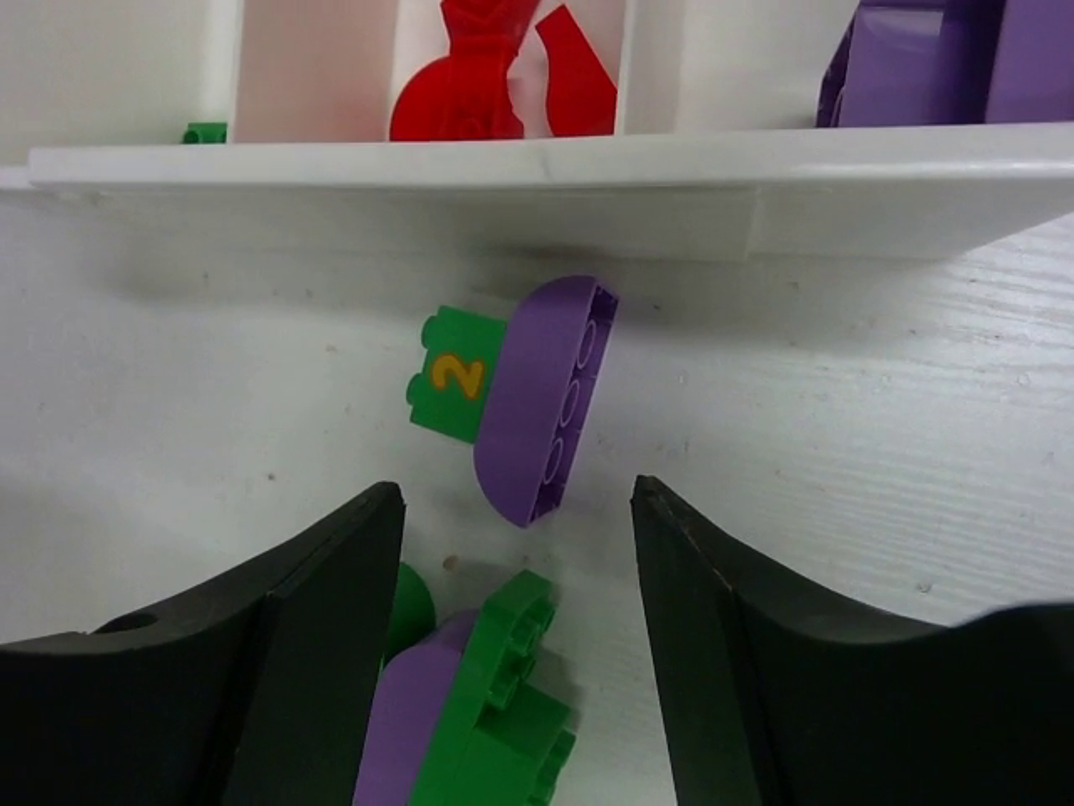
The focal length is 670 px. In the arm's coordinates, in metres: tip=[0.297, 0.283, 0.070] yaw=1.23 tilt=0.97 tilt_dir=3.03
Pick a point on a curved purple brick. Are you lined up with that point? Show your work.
Curved purple brick: pixel (546, 395)
Spot straight below the gripper: (535, 489)
Gap right in the picture ~ 0.004 m
Gap up in the picture ~ 0.023 m
Picture right, in the arm's axes = (cos(yaw), sin(yaw)) = (cos(1.23), sin(1.23)) = (0.334, 0.942)
Picture up, in the arm's axes = (-sin(yaw), cos(yaw)) = (-0.942, 0.334)
Move = gap right * picture right + gap up * picture up = 0.004 * (0.334, 0.942) + 0.023 * (-0.942, 0.334) = (-0.020, 0.011) m
Target = tip + move = (0.297, 0.283) + (-0.020, 0.011) = (0.277, 0.294) m
Distance to move = sqrt((-0.020)**2 + 0.011**2) = 0.023 m
Lined up (within 0.02 m)? 0.023 >= 0.02, so no
